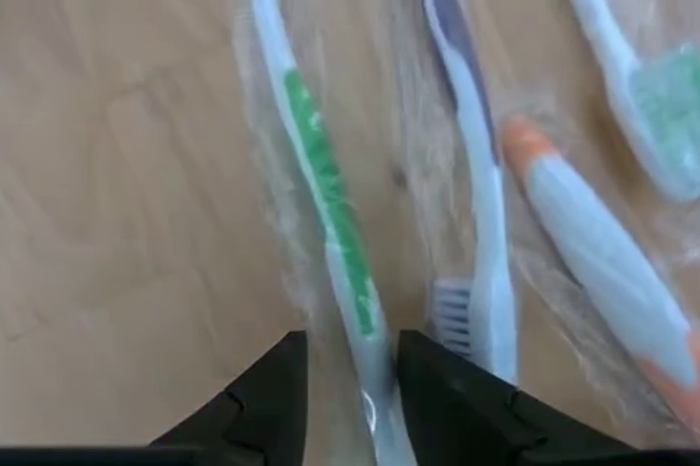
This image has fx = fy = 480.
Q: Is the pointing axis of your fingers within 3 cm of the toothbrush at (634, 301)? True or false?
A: False
